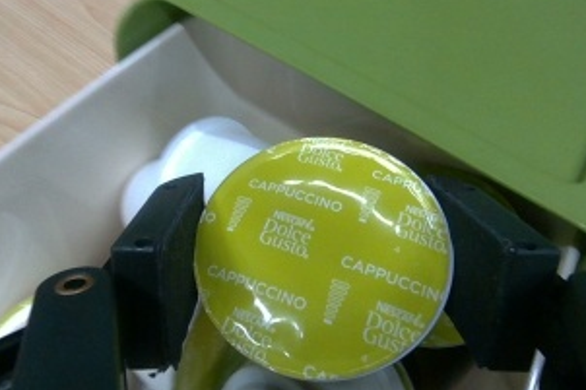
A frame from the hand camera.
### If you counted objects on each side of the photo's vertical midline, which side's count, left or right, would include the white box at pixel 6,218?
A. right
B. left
B. left

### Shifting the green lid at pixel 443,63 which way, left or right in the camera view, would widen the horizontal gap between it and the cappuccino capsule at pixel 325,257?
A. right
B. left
A. right

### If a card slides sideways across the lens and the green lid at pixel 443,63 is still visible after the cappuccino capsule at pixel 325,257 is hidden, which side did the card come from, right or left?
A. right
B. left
B. left

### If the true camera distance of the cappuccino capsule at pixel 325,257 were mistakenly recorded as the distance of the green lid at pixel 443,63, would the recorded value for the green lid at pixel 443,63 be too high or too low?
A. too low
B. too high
A. too low

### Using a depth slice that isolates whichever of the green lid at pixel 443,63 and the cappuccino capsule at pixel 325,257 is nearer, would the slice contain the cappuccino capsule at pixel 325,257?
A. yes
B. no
A. yes

